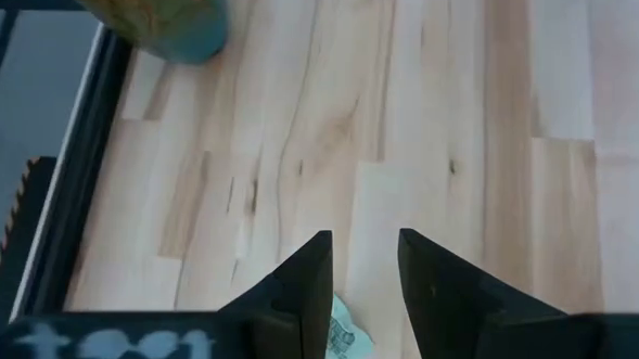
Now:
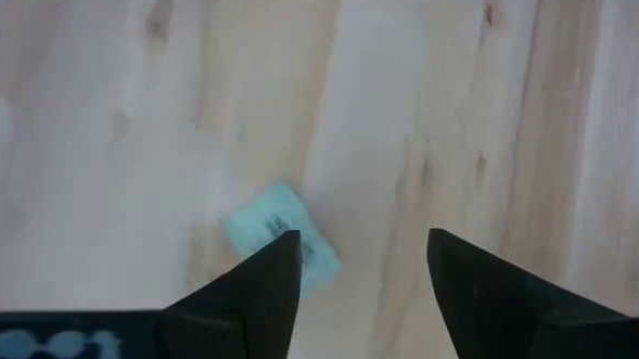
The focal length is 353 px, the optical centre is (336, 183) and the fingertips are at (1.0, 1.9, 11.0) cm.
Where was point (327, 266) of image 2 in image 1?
[365, 348]
